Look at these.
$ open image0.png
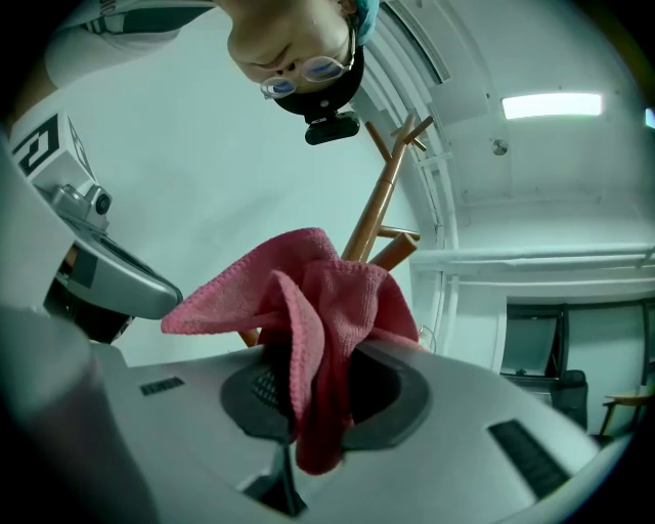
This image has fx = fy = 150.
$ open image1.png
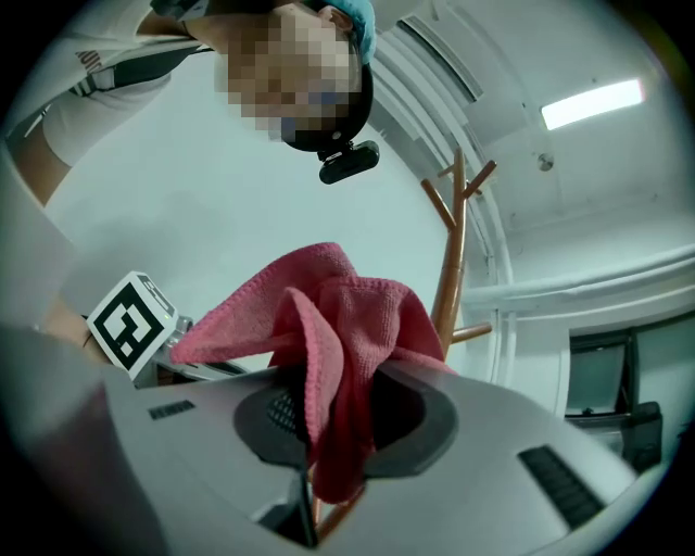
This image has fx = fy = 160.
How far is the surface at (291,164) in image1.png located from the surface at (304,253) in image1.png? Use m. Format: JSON {"result_m": 0.761}
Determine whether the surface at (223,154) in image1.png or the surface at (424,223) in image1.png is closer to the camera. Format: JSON {"result": "surface at (223,154) in image1.png"}
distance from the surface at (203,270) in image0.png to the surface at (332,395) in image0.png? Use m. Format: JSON {"result_m": 0.562}
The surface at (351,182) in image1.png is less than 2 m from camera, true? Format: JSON {"result": true}
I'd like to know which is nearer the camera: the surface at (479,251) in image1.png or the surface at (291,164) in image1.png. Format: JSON {"result": "surface at (291,164) in image1.png"}
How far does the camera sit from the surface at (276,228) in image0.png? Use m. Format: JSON {"result_m": 0.638}
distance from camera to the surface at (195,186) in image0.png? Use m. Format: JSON {"result_m": 0.409}
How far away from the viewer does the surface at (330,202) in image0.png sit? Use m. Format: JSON {"result_m": 0.859}
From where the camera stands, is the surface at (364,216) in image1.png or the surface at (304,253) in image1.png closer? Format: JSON {"result": "surface at (304,253) in image1.png"}
